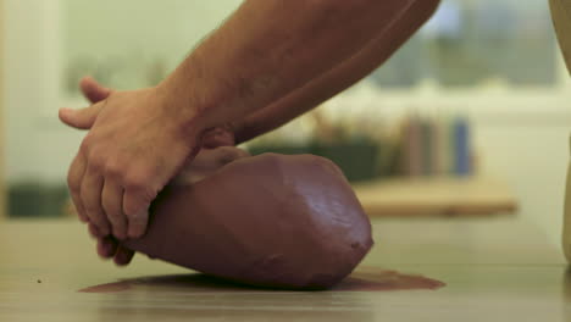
Query: Can you estimate how far the lump of clay at 261,223 is from the wooden board at 436,196? Round it.
Result: Approximately 1.4 m
Query: which is nearer, the wooden board at 436,196 or the lump of clay
Result: The lump of clay
